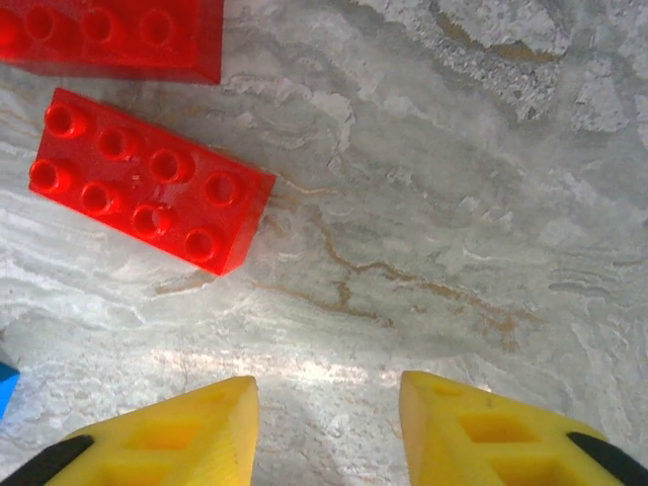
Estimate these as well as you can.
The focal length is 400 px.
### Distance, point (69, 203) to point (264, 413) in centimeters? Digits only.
9.1

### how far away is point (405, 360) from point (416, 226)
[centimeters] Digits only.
4.4

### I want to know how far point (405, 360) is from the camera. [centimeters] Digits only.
12.8

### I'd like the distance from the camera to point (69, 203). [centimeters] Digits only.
11.2

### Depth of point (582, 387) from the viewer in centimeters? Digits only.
12.3

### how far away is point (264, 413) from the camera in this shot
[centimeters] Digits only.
13.7

